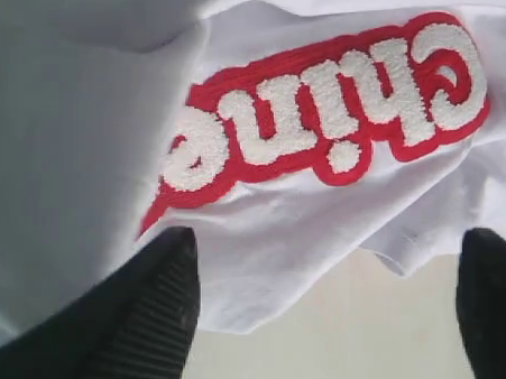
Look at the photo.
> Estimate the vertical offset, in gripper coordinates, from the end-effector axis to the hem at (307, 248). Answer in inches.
down by 4 inches
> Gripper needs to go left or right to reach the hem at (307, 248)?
left
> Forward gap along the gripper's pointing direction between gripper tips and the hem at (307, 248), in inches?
7 inches
